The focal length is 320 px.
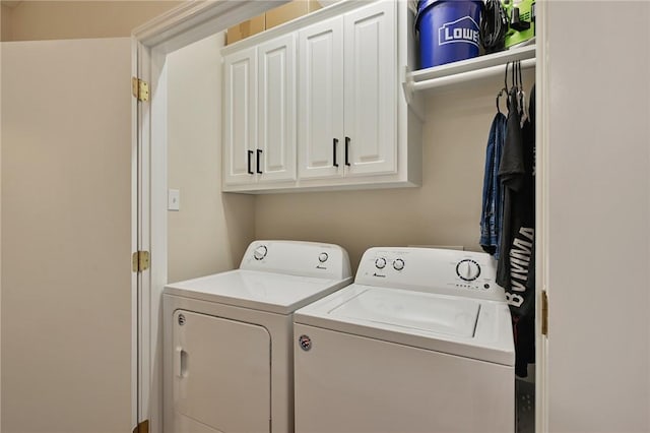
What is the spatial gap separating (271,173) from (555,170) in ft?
5.45

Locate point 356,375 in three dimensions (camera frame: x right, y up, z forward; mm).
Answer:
(108, -538, 1073)

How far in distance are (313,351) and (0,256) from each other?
65.3 inches

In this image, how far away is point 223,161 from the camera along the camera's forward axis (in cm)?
213

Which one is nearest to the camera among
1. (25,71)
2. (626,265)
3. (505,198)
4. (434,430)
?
(626,265)

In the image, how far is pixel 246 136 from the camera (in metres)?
2.07

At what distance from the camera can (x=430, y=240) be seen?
185 cm

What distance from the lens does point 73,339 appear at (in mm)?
1533

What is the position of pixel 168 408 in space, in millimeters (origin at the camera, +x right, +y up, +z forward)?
(-791, -965, 1597)

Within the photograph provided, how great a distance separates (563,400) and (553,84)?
0.50 meters

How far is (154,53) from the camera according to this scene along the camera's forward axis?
1557 mm

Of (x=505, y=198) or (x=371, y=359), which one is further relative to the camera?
(x=505, y=198)

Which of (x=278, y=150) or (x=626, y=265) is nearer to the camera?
(x=626, y=265)

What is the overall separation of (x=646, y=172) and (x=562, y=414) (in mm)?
384

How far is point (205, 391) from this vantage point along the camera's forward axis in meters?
1.44

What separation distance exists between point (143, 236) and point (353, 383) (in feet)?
3.84

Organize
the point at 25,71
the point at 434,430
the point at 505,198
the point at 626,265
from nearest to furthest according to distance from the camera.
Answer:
1. the point at 626,265
2. the point at 434,430
3. the point at 505,198
4. the point at 25,71

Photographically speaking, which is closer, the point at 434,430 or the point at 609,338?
the point at 609,338

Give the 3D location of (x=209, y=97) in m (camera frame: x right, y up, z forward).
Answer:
(-0.74, 0.77, 2.03)

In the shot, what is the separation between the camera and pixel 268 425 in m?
1.26

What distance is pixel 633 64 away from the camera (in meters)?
0.42

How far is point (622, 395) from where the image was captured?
0.43 metres

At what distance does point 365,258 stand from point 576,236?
4.24ft
